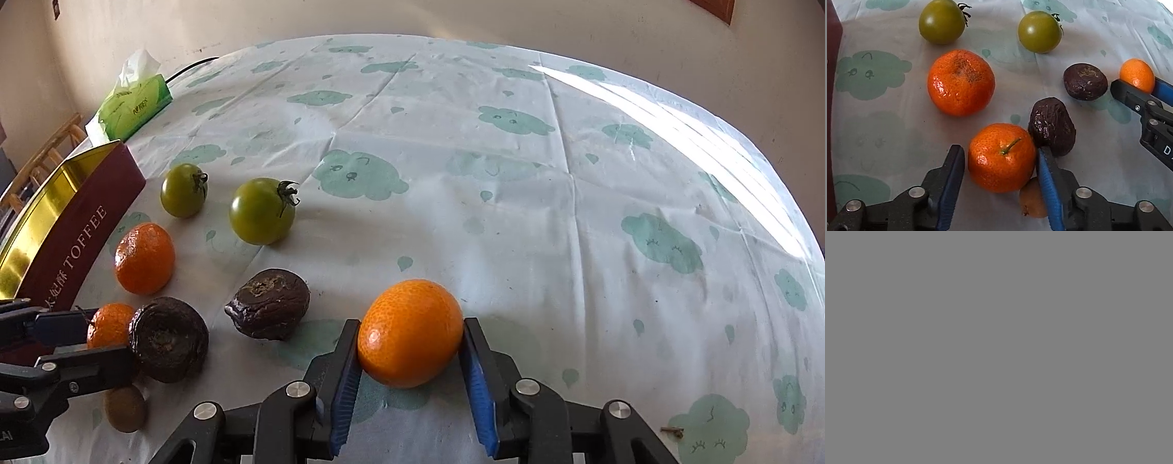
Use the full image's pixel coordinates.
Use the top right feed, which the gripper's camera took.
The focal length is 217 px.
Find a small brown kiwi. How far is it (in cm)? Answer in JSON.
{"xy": [1033, 198], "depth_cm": 11.0}
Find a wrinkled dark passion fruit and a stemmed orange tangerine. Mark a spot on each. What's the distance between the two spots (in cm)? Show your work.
Wrinkled dark passion fruit: at (1051, 126), depth ≈ 12.4 cm
Stemmed orange tangerine: at (1002, 157), depth ≈ 10.5 cm
Offset across the image ≈ 3.2 cm
Depth offset = 12.4 − 10.5 = 1.9 cm
Distance = √(offset across the image² + depth offset²) = √(3.2² + 1.9²) = 3.7 cm
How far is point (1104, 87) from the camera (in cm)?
15.5
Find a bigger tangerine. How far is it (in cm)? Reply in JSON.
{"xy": [960, 81], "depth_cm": 12.2}
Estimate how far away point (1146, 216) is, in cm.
5.8
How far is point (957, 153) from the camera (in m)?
0.107
